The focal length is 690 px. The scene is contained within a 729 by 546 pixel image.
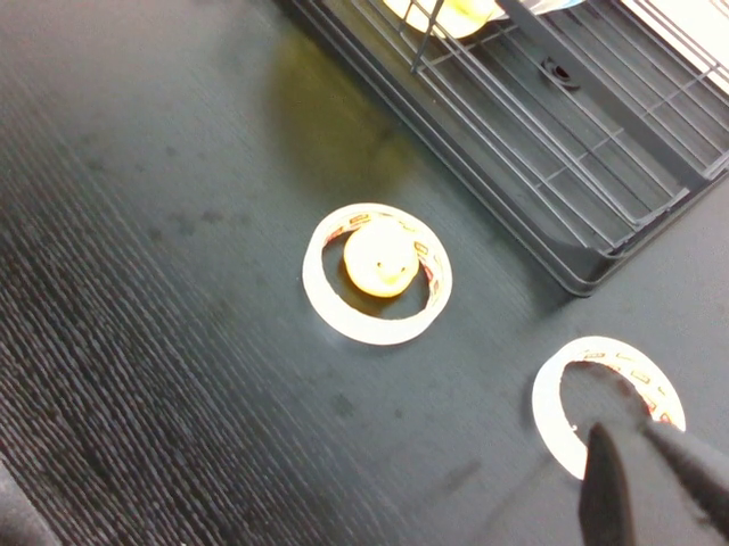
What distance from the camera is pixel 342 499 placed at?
0.377 meters

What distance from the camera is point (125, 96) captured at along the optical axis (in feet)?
1.515

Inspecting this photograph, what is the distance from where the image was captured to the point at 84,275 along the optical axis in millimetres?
395

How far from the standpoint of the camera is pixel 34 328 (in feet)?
1.225

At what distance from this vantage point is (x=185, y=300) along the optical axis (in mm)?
406

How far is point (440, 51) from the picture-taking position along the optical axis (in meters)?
0.566

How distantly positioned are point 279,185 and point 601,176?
0.262 meters

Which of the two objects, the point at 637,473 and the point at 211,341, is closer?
the point at 637,473

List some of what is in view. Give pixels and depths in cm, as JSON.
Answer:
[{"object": "tape roll", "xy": [606, 398], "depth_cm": 46.0}]

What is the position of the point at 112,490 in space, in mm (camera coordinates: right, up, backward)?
(-125, -101, -347)

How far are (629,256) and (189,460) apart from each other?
0.326 meters

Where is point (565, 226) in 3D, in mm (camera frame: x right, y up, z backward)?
(145, 44, -495)

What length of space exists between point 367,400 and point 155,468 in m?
0.123

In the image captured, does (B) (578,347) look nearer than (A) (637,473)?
No

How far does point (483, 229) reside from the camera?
1.642 ft

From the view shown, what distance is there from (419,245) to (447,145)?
3.85 inches

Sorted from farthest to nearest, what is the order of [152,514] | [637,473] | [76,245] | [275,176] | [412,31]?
1. [412,31]
2. [275,176]
3. [76,245]
4. [152,514]
5. [637,473]

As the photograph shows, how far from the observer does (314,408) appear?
39.7cm
